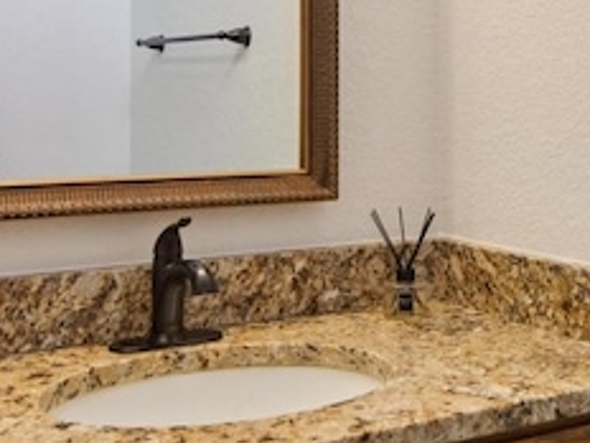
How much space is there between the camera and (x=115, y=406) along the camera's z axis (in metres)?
1.38

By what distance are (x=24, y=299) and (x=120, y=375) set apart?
182 millimetres

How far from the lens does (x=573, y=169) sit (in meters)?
1.44

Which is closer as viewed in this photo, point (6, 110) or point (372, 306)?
point (6, 110)

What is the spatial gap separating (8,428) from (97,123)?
498 millimetres

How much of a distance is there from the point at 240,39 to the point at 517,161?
0.49 m

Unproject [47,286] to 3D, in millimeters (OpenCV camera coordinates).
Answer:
(-344, 86, 1456)

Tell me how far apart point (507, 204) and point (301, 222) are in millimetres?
343

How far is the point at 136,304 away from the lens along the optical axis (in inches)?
59.6

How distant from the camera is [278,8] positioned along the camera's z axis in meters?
1.59

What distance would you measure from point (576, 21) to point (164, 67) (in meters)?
0.63

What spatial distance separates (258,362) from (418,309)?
330mm

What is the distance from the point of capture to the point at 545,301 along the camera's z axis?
1504 mm

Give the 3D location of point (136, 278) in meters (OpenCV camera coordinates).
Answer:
(-0.23, 0.08, 1.51)

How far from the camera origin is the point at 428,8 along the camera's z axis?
1707 mm

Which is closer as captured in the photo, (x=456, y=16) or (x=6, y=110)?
(x=6, y=110)

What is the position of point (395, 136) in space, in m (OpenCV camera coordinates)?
(0.18, -0.15, 1.71)

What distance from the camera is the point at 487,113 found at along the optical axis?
1622mm

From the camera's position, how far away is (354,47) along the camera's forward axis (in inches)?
65.2

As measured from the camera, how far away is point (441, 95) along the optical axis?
1.73 meters
